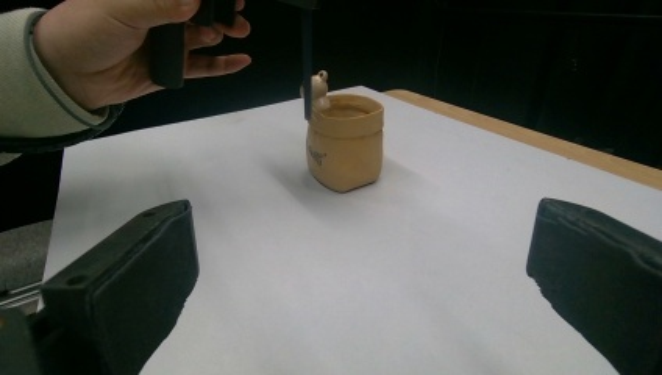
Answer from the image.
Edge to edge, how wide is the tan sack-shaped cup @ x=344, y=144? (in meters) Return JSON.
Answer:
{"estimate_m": 0.073}
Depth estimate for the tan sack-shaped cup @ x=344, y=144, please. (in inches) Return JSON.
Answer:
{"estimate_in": 12.2}
